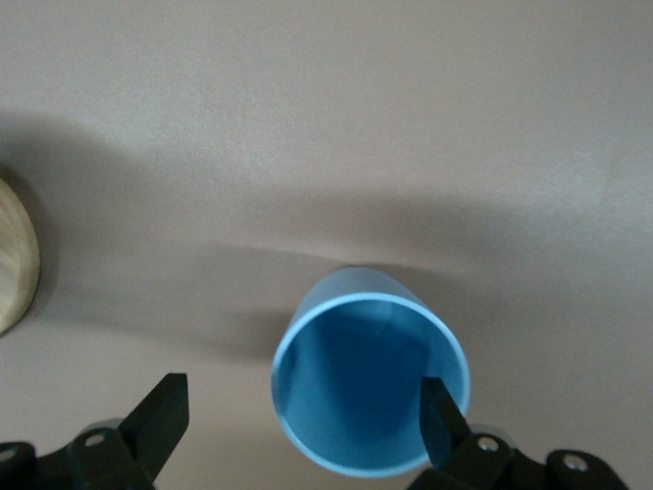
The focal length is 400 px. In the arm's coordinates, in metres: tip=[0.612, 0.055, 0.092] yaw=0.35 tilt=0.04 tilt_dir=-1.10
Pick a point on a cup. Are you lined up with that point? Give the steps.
Cup: at (361, 342)
Where the gripper would land: (309, 356)
Offset right in the picture ~ 0.032 m
Offset up in the picture ~ -0.009 m, after correcting for the viewing angle (in raw pixels, the point is above the landing spot)
Picture right, in the arm's axes = (cos(yaw), sin(yaw)) = (cos(0.35), sin(0.35)) = (0.939, 0.343)
Picture up, in the arm's axes = (-sin(yaw), cos(yaw)) = (-0.343, 0.939)
Move = offset right * picture right + offset up * picture up = 0.032 * (0.939, 0.343) + (-0.009) * (-0.343, 0.939) = (0.033, 0.003) m
Goal = tip + move = (0.612, 0.055) + (0.033, 0.003) = (0.645, 0.058) m
Distance to move = sqrt(0.033**2 + 0.003**2) = 0.033 m
Lined up (within 0.02 m)? 0.033 >= 0.02, so no
